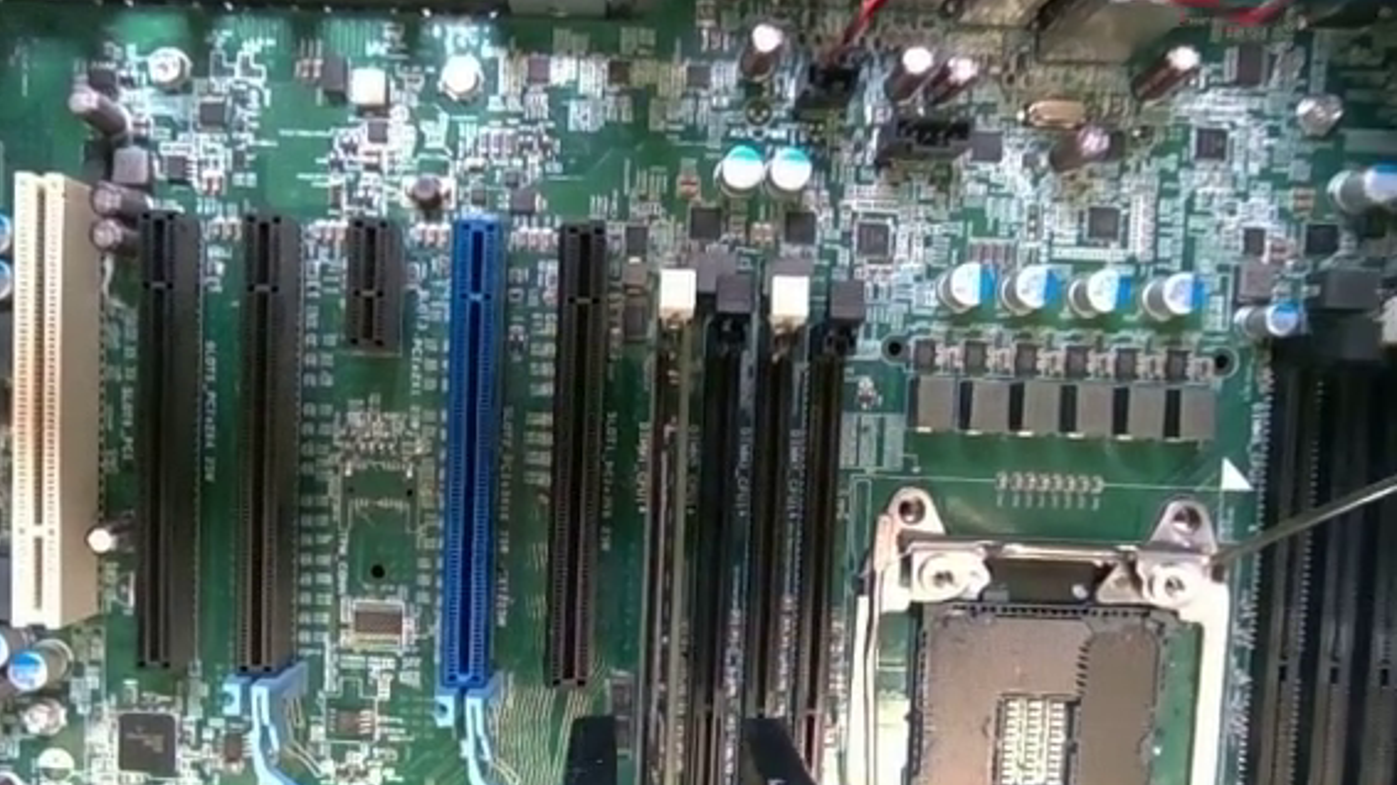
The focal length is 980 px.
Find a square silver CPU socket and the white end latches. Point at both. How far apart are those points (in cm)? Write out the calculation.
Square silver CPU socket: pixel (1047, 699), depth: about 19.7 cm
White end latches: pixel (675, 290), depth: about 17.7 cm
Gap in the image plane: about 11.1 cm
Depth gap = 19.7 - 17.7 = 2.0 cm
Straight-line distance = sqrt(gap in the image plane^2 + depth gap^2) = sqrt(11.1^2 + 2.0^2) = 11.3 cm
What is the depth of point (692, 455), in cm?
19.5
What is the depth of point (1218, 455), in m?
0.195
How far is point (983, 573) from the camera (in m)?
0.194
